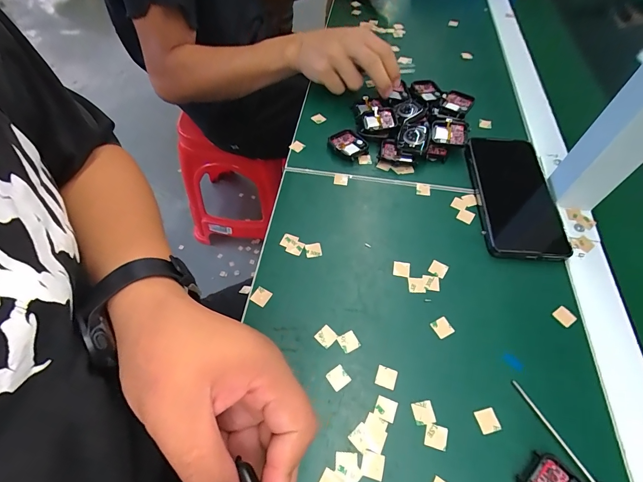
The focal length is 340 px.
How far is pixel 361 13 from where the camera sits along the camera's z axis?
0.650m

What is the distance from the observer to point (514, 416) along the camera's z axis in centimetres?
26.2

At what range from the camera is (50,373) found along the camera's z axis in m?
0.193

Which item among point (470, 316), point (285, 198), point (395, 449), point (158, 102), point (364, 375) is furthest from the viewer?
point (158, 102)

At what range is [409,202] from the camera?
38.4 cm

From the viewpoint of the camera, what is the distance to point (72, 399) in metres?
0.201

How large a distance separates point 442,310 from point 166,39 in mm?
537

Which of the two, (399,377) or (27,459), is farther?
(399,377)

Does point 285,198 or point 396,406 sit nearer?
point 396,406

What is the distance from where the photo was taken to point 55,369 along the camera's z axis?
19.5cm

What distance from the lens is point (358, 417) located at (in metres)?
0.259

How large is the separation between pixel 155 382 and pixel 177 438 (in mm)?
29

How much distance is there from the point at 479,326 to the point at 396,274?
8.5cm

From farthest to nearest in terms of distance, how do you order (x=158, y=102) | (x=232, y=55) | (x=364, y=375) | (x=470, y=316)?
(x=158, y=102)
(x=232, y=55)
(x=470, y=316)
(x=364, y=375)

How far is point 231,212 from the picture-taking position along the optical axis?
1.371 metres

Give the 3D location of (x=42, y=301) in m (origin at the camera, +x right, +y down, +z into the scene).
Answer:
(-0.145, 0.031, 0.178)

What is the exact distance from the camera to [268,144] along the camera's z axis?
0.740 meters

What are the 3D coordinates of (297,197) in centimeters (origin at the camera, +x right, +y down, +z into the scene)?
(-2.7, -4.8, 38.1)

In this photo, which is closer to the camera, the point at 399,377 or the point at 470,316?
the point at 399,377

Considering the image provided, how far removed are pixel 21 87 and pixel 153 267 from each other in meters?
0.142

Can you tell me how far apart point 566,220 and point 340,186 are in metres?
0.245

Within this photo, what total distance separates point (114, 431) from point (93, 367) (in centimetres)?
4.3

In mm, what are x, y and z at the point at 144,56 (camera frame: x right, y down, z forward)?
(-281, -293, 547)
